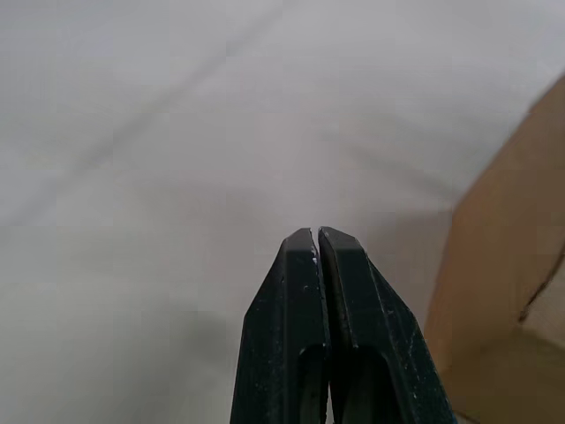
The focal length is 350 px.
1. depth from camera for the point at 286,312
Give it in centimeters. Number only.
6.1
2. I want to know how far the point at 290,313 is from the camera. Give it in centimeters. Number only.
6.1
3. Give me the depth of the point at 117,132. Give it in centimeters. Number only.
17.8
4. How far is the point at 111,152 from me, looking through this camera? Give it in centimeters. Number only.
17.0
